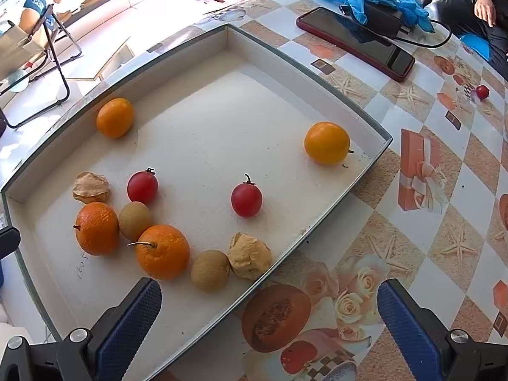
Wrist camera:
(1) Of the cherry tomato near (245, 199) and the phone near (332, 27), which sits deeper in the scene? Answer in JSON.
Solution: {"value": "phone"}
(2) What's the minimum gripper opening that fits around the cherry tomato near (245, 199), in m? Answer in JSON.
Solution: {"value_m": 0.022}
